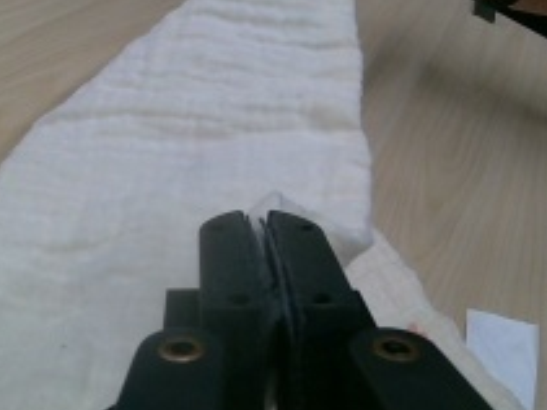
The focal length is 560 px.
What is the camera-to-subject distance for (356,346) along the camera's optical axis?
0.073 meters

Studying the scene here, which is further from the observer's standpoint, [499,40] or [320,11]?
[499,40]

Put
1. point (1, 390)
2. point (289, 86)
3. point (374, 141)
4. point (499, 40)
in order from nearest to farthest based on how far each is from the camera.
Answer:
point (1, 390)
point (289, 86)
point (374, 141)
point (499, 40)

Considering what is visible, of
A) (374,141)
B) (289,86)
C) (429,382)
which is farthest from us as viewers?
(374,141)

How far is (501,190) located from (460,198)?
0.037 m

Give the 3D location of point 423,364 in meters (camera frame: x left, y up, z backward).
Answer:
(-0.018, -0.019, -0.071)

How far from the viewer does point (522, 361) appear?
0.822 feet

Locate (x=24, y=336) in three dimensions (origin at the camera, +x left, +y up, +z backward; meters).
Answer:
(0.072, -0.038, -0.154)

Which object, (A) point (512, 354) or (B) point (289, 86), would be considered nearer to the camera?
(B) point (289, 86)

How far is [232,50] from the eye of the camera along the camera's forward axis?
0.698 feet

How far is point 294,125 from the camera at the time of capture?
196 mm

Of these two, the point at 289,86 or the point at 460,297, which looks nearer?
the point at 289,86

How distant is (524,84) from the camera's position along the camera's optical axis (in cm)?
46.1

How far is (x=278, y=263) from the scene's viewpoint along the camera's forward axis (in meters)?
0.095

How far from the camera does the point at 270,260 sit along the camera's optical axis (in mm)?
99

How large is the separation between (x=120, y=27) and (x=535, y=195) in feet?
0.847

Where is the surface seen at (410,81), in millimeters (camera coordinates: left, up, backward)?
(-90, 82, -393)

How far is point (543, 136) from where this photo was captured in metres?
0.408

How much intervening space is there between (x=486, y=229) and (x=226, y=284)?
9.82 inches

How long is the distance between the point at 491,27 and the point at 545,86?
8.4 centimetres

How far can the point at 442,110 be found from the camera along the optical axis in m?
0.380

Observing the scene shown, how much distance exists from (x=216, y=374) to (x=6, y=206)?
13.9cm

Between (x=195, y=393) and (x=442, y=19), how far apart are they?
48.8cm
